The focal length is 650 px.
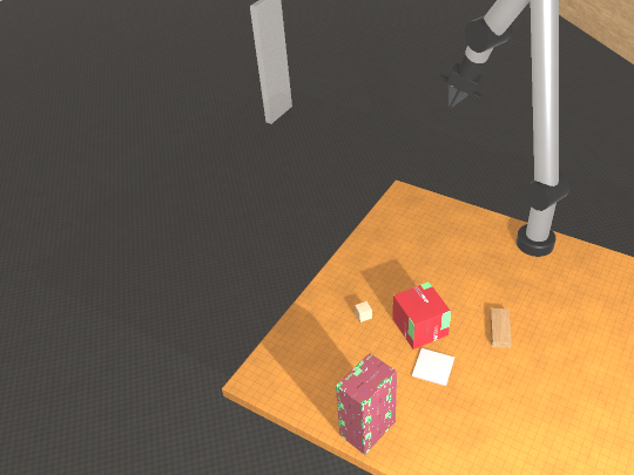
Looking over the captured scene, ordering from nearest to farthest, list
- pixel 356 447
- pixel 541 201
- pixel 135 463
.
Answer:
pixel 356 447
pixel 541 201
pixel 135 463

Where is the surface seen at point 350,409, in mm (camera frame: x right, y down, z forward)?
(59, 298, 1128)

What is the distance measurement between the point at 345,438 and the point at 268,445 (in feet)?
3.63

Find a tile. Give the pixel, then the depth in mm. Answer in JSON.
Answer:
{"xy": [433, 366], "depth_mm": 1318}

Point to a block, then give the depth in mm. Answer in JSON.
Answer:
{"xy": [500, 327], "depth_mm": 1358}

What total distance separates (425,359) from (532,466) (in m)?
0.29

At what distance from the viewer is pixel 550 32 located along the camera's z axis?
1226 millimetres

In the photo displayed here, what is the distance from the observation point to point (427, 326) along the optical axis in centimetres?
132.5

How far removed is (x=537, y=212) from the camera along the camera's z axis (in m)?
1.46

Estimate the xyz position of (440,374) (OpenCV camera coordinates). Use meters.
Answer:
(0.250, 0.277, 1.302)

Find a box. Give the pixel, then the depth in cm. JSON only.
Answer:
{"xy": [420, 314], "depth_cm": 132.1}

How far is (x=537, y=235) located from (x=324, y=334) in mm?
555

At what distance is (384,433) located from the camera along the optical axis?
1.22 m

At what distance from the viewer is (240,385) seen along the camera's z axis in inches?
52.22

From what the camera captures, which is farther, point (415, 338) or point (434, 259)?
point (434, 259)

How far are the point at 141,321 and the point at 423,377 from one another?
1.67 m

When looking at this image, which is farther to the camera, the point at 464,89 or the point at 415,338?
the point at 464,89

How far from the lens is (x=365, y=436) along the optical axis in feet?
3.79

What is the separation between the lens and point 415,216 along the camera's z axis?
1.66 meters

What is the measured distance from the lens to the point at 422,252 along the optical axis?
156.5 centimetres
